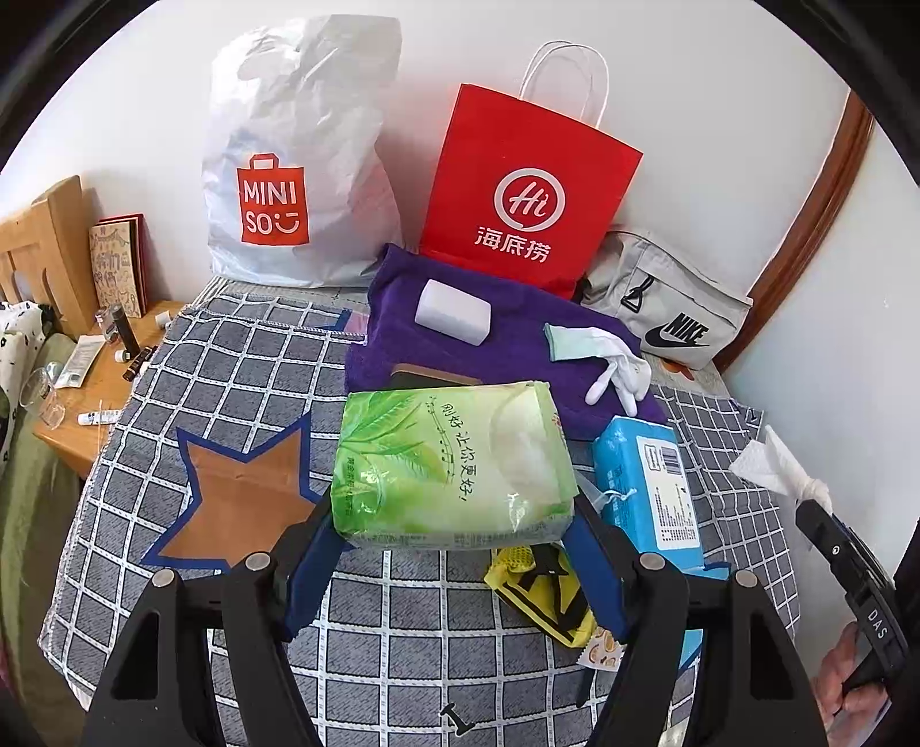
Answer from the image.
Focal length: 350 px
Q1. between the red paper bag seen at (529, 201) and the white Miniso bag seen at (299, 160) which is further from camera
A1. red paper bag

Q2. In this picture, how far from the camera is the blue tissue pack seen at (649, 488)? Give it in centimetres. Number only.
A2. 27.8

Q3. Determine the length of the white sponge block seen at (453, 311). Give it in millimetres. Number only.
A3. 84

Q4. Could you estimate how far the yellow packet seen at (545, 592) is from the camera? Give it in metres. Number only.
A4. 0.240

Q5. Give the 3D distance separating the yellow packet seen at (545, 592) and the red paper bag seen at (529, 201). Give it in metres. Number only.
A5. 0.407

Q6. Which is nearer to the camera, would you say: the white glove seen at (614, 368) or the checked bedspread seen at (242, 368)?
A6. checked bedspread

